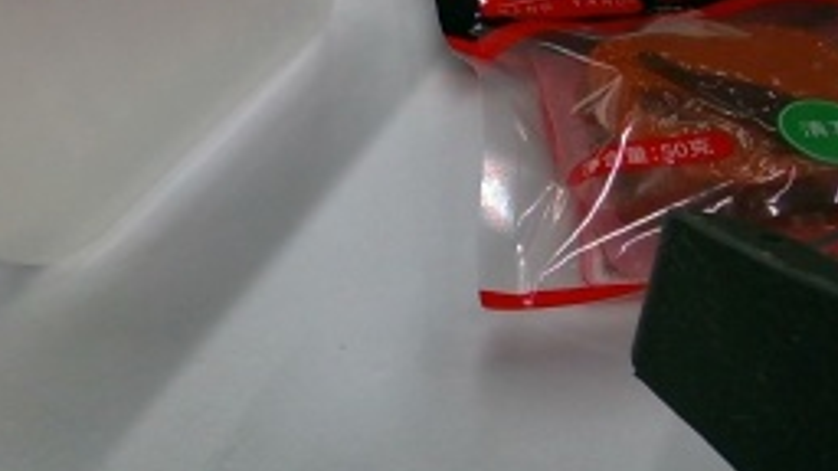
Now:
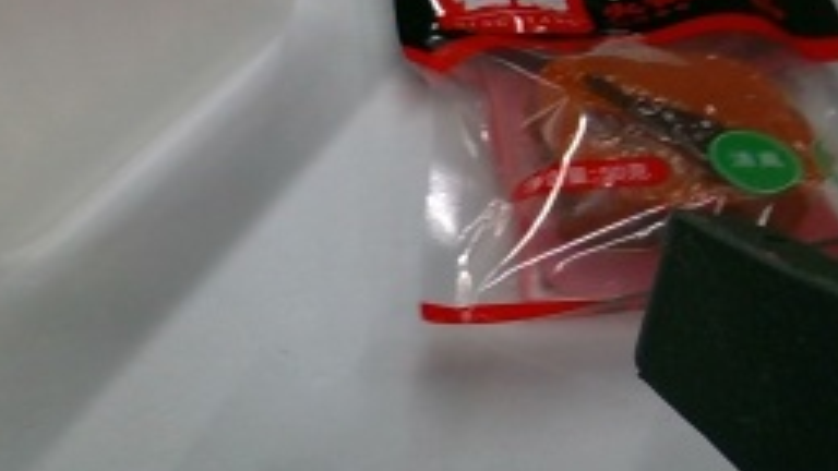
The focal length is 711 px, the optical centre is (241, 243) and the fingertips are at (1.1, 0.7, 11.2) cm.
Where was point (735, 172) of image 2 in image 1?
[807, 143]
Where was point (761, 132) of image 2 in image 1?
[832, 101]
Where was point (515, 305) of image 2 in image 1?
[577, 290]
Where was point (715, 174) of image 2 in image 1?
[785, 146]
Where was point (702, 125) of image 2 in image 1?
[767, 97]
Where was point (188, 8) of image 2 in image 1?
[230, 9]
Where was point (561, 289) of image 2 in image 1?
[624, 271]
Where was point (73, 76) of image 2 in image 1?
[119, 82]
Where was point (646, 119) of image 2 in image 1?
[706, 94]
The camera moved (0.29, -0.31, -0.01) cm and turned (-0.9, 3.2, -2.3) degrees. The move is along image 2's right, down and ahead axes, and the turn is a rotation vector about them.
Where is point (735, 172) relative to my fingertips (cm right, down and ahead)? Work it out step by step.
Same point in image 1: (807, 143)
Lens distortion: small
Corrected for the turn = (807, 143) rotated by (0.9, -3.2, 2.3) degrees = (749, 157)
Shift in y = 157 - 172 = -15 px
Pixels from centre = 157 - 243 = -86 px
Depth = (focal length * move down - pixels from centre * move ahead) / shift = (711 * (-0.31) - (-86) * (-0.01)) / (-15) = (-220.41 - 0.86) / (-15) = -221.27 / (-15) = 14.8 cm
Right of the camera = (x - centre x) * depth / focal length = (735 - 241) * 14.8 / 711 = 10.3 cm
Down from the camera = (y - centre y) * depth / focal length = (172 - 243) * 14.8 / 711 = -1.5 cm
From the fingertips = (right, down, depth) - fingertips = (10.3, -1.5, 14.8) - (1.1, 0.7, 11.2) = (9.2, -2.2, 3.6) cm
Between the fingers? no
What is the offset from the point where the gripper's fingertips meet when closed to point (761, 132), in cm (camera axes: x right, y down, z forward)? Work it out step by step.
Same point in image 1: (832, 101)
Lens distortion: small
Corrected for the turn = (832, 101) rotated by (0.9, -3.2, 2.3) degrees = (774, 118)
Shift in y = 118 - 132 = -14 px
Pixels from centre = 118 - 243 = -125 px
Depth = (focal length * move down - pixels from centre * move ahead) / shift = (711 * (-0.31) - (-125) * (-0.01)) / (-14) = (-220.41 - 1.25) / (-14) = -221.66 / (-14) = 15.8 cm
Right of the camera = (x - centre x) * depth / focal length = (761 - 241) * 15.8 / 711 = 11.6 cm
Down from the camera = (y - centre y) * depth / focal length = (132 - 243) * 15.8 / 711 = -2.5 cm
From the fingertips = (right, down, depth) - fingertips = (11.6, -2.5, 15.8) - (1.1, 0.7, 11.2) = (10.5, -3.2, 4.6) cm
Between the fingers? no
